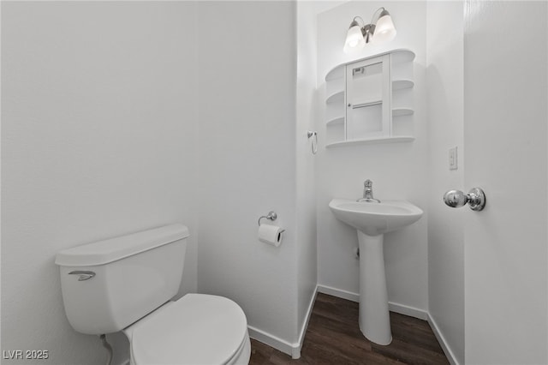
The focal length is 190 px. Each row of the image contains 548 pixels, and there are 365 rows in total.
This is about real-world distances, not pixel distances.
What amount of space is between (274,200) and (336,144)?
76 cm

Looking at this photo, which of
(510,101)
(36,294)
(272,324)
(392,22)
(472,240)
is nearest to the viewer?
(510,101)

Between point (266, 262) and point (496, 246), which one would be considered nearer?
point (496, 246)

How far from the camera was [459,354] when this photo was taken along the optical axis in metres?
0.94

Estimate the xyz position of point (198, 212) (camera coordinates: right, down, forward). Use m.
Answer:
(-0.53, 0.21, 1.32)

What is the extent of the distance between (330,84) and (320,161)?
0.64m

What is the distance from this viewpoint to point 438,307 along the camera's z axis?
3.79ft

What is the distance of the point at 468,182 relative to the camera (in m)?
0.49

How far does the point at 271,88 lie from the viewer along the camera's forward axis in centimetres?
109

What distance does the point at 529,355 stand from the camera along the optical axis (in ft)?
0.98

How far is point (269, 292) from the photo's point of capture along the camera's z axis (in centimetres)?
111

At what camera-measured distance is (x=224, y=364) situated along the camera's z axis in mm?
592

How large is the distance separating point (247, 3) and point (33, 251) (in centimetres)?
157

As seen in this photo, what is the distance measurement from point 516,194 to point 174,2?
172cm

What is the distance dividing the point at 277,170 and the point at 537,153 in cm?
87

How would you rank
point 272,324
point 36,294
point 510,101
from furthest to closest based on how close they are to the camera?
1. point 272,324
2. point 36,294
3. point 510,101

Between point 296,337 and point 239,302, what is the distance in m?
0.39

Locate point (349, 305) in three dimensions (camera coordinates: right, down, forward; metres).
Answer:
(0.58, 0.95, 1.46)

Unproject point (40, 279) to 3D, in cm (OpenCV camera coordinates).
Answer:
(-83, 35, 68)

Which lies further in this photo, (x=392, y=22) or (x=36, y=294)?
(x=392, y=22)

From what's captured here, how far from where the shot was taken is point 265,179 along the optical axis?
1106 millimetres

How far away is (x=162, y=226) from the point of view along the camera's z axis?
1.06 m

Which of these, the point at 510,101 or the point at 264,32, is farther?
the point at 264,32
